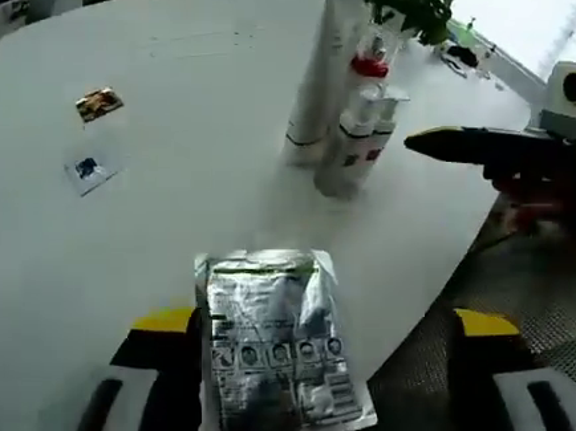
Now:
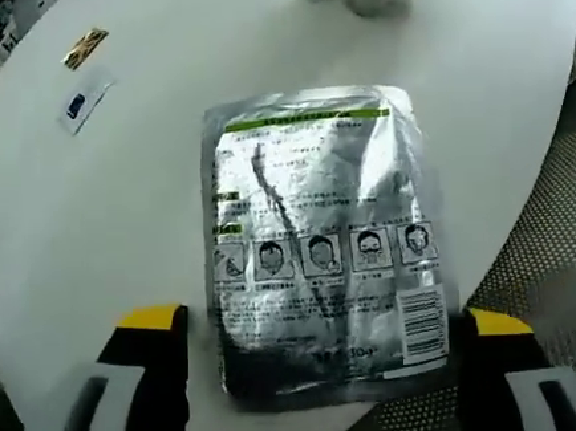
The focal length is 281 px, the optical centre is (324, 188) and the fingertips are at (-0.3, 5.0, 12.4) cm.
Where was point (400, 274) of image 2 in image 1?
[326, 365]
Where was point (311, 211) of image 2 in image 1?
[272, 330]
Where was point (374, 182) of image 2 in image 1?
[309, 314]
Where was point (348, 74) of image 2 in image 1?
[302, 232]
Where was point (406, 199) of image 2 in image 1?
[327, 324]
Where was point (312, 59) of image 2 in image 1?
[282, 214]
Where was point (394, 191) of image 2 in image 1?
[320, 319]
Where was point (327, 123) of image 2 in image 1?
[280, 276]
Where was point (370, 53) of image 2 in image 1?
[322, 220]
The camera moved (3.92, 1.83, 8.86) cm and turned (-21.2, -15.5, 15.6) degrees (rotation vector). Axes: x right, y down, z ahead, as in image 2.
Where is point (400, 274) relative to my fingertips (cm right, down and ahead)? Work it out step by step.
Match in image 1: (326, 365)
Lens distortion: too large to triangulate
Estimated depth ≈ 11.8 cm
Right of the camera ≈ 3.4 cm
Down from the camera ≈ 3.8 cm
Offset = (right, down, depth) − fingertips = (3.4, 3.8, 11.8) − (-0.3, 5.0, 12.4) = (3.7, -1.2, -0.6) cm
Between the fingers? maybe
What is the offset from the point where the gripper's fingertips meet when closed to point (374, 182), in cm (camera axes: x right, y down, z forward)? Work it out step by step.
Match in image 1: (309, 314)
Lens distortion: small
Without the rotation = (309, 314) rotated by (21.2, 15.5, -15.6) degrees = (403, 195)
Disparity in x = 403 − 374 = 29 px
Pixels from centre = 403 − 324 = 79 px
Depth = (focal length × move right − pixels from centre × move ahead) / disparity = (281 × 3.92 − 79 × 8.86) / 29 = (1101.52 − 699.94) / 29 = 401.58 / 29 = 13.8 cm
Right of the camera = (x − centre x) × depth / focal length = (374 − 324) × 13.8 / 281 = 2.5 cm
Down from the camera = (y − centre y) × depth / focal length = (182 − 188) × 13.8 / 281 = -0.3 cm
Offset = (right, down, depth) − fingertips = (2.5, -0.3, 13.8) − (-0.3, 5.0, 12.4) = (2.8, -5.3, 1.4) cm
Between the fingers? no
